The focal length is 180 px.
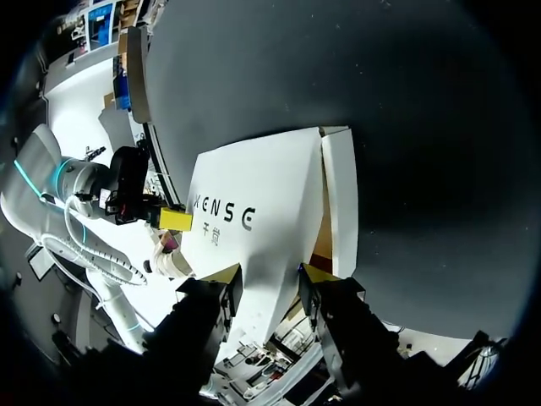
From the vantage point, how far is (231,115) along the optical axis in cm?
19.9

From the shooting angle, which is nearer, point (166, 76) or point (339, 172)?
point (339, 172)

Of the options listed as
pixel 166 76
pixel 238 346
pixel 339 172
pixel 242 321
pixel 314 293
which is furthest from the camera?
pixel 238 346

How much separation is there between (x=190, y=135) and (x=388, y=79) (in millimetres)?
347

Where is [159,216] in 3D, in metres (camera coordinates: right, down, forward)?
(-0.134, 0.015, 0.180)

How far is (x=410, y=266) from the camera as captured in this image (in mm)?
114

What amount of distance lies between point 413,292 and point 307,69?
22.2cm

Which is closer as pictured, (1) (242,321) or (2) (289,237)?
(2) (289,237)

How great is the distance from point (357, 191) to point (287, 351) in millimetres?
1278

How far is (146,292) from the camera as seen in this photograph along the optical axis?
248.0cm

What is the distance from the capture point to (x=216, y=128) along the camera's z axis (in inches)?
9.28

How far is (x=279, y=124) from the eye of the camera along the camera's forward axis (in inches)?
6.17

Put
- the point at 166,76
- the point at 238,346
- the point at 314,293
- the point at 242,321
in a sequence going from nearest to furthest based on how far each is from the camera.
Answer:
the point at 314,293 → the point at 242,321 → the point at 166,76 → the point at 238,346

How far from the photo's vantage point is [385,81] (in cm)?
7.6

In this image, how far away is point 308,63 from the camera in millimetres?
105

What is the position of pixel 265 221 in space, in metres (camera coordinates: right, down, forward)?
(-0.005, 0.012, 0.120)

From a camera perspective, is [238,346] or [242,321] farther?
[238,346]

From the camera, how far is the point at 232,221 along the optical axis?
14.6 cm

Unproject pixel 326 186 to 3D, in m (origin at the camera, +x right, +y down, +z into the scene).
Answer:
(0.035, -0.011, 0.111)

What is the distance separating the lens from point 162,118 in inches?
16.92

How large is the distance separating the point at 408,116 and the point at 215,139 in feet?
0.81

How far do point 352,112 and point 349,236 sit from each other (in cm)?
9.2

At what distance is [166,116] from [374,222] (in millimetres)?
531
